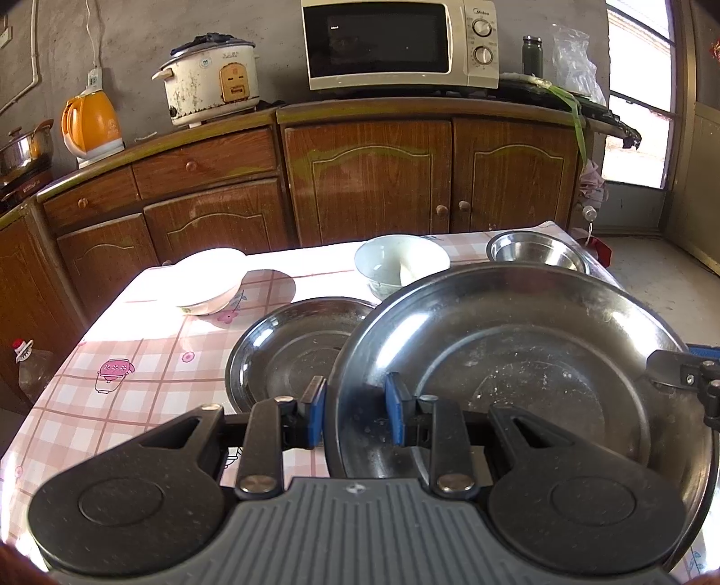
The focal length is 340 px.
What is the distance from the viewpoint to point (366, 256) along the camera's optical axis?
18.28 inches

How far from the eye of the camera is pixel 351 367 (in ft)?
0.511

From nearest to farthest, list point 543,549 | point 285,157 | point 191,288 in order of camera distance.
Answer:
1. point 543,549
2. point 191,288
3. point 285,157

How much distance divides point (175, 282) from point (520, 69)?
4.313 feet

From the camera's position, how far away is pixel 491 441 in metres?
0.082

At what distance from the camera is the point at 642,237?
1.509 metres

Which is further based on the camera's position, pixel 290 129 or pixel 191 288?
pixel 290 129

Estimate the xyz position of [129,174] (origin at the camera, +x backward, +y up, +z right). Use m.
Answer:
(-0.634, 0.325, -0.560)

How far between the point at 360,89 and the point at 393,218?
33.0 centimetres

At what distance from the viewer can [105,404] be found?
33.2 centimetres

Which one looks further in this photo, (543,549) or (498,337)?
(498,337)

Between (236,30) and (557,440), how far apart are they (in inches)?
51.26

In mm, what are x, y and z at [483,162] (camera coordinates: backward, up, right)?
(-697, 340, 293)

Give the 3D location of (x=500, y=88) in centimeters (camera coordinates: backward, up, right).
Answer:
(-75.4, 63.1, 40.9)

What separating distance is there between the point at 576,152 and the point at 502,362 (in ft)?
2.676

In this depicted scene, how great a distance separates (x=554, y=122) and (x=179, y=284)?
88.0 cm

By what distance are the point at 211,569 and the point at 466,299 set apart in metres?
0.193

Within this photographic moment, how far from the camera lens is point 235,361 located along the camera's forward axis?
362 mm

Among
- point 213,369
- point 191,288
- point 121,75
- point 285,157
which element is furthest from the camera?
point 121,75

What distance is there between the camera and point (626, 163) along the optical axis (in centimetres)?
134.0

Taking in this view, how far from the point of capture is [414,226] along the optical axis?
78.5 cm

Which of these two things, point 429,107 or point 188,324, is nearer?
point 188,324

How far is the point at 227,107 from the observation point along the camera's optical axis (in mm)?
708
